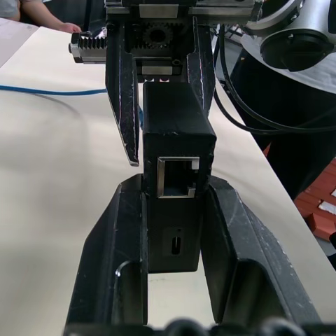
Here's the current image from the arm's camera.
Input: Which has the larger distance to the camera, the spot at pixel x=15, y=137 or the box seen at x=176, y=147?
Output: The spot at pixel x=15, y=137
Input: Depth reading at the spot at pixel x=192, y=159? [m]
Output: 0.078 m
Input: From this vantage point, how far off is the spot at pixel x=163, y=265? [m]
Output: 0.094 m
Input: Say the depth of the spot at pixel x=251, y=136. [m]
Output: 0.433 m
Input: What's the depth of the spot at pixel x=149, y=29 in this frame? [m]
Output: 0.132 m
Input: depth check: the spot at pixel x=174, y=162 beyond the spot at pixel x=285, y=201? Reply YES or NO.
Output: NO
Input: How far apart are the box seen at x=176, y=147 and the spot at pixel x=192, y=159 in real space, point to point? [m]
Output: 0.006 m
